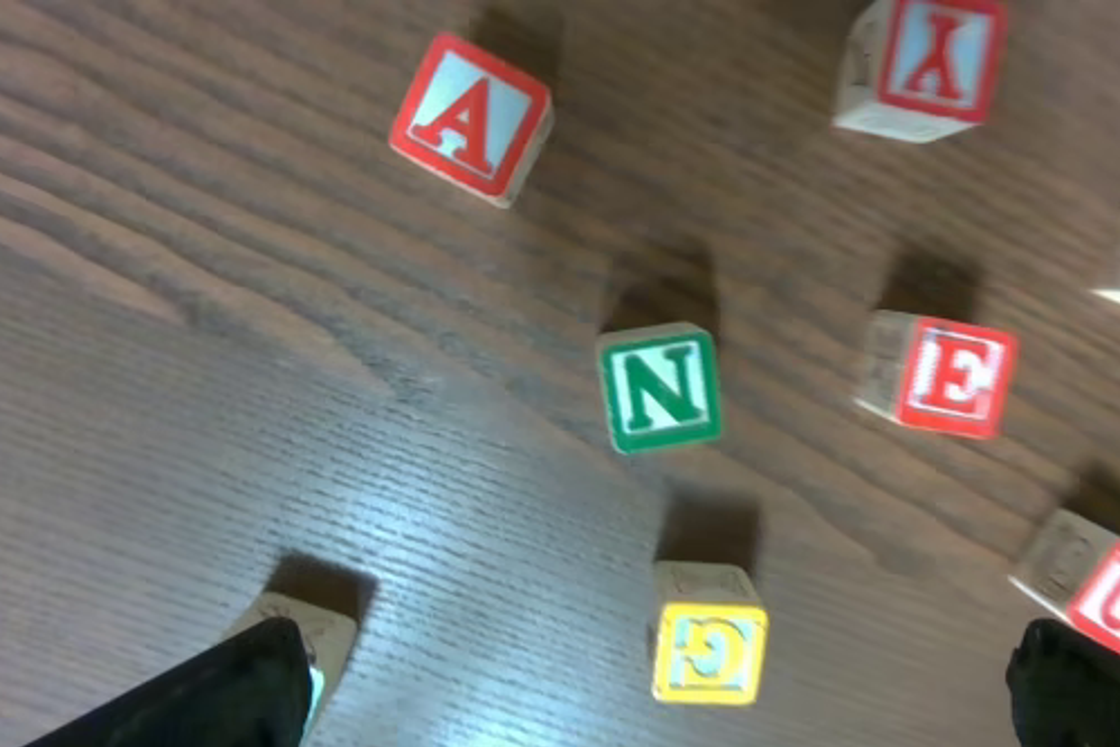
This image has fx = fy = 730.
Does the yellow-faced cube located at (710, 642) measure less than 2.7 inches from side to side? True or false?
True
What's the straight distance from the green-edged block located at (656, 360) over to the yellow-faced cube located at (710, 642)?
3.3 inches
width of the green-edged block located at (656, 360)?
1.2 inches
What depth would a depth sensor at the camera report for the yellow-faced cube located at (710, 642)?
8.2 inches
